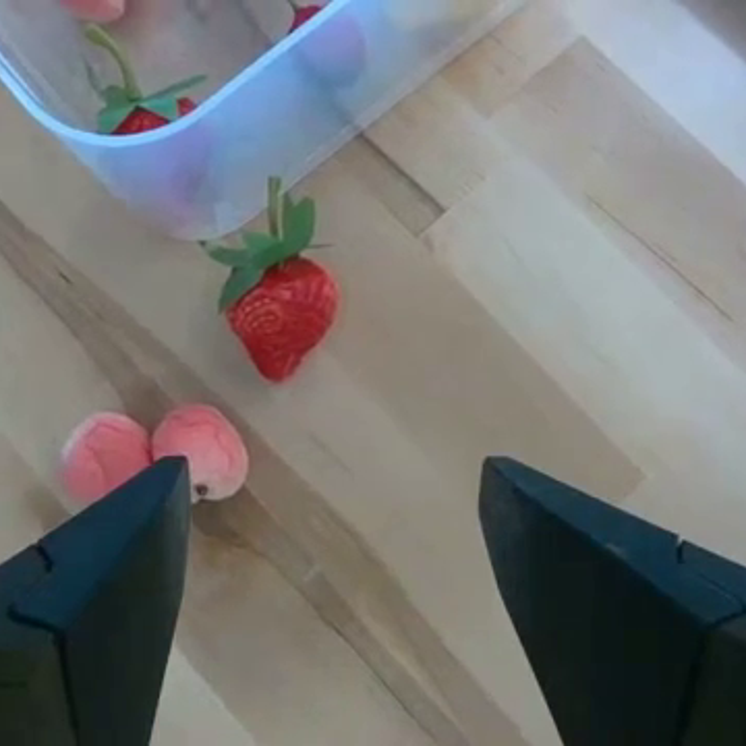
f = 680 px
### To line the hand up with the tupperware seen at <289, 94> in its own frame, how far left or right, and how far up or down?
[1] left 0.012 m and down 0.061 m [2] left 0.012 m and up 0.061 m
2

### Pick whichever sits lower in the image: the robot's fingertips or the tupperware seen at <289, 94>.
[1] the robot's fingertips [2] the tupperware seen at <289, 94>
1

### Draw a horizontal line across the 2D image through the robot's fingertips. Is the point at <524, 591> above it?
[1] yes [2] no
2

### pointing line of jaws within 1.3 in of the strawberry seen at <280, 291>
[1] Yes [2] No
1

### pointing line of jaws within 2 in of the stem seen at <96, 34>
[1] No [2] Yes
1

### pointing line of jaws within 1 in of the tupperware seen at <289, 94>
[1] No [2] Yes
1

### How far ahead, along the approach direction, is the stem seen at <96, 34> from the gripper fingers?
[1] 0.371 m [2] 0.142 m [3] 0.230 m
2

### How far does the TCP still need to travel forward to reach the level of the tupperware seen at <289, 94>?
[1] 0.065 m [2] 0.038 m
1

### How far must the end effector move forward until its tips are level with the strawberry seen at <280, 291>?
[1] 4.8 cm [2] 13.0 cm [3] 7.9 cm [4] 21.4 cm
3

